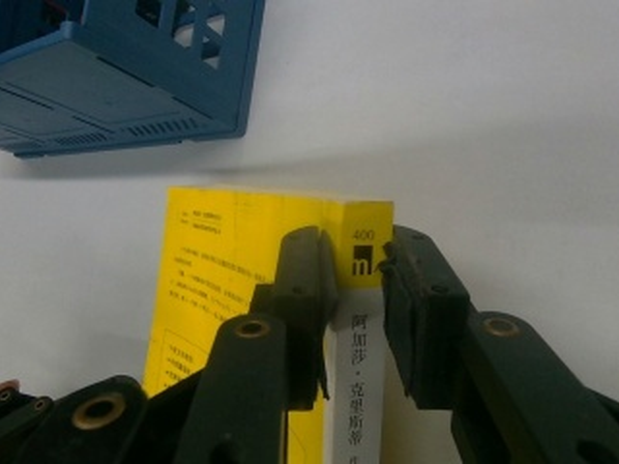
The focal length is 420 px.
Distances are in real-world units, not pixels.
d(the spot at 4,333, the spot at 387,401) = 31.4 centimeters
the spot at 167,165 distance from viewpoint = 25.5 centimeters
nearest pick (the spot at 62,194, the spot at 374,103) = the spot at 374,103
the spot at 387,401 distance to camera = 16.4 centimeters
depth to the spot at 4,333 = 32.7 centimeters
